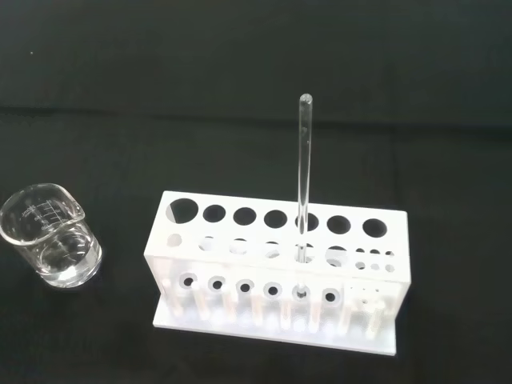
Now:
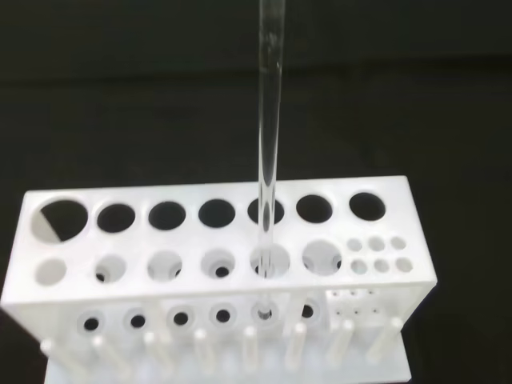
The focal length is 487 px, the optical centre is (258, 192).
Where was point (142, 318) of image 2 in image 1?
[220, 282]
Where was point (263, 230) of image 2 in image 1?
[300, 232]
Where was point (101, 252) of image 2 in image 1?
[203, 232]
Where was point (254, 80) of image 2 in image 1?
[323, 129]
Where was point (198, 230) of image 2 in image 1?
[262, 228]
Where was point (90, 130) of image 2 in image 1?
[202, 153]
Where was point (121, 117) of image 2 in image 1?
[224, 147]
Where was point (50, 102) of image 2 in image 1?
[178, 131]
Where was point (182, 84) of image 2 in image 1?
[270, 127]
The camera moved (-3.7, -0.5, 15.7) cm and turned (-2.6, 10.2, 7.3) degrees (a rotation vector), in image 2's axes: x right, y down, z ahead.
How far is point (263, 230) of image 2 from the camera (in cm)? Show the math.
In image 1: (300, 232)
Lens distortion: small
With the camera's turn undone = (300, 232) rotated by (2.6, -10.2, -7.3) degrees = (217, 210)
Parallax in x = 217 - 263 = -46 px
Pixels from centre = 217 - 258 = -41 px
Depth = (focal length · move right - pixels from centre · move ahead) / parallax = (487 · (-3.7) - (-41) · 15.7) / (-46) = (-1801.9 - (-643.7)) / (-46) = -1158.2 / (-46) = 25.2 cm
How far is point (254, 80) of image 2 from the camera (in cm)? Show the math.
In image 1: (323, 129)
Lens distortion: small
With the camera's turn undone = (323, 129) rotated by (2.6, -10.2, -7.3) degrees = (226, 105)
Parallax in x = 226 - 254 = -28 px
Pixels from centre = 226 - 258 = -32 px
Depth = (focal length · move right - pixels from centre · move ahead) / parallax = (487 · (-3.7) - (-32) · 15.7) / (-28) = (-1801.9 - (-502.4)) / (-28) = -1299.5 / (-28) = 46.4 cm
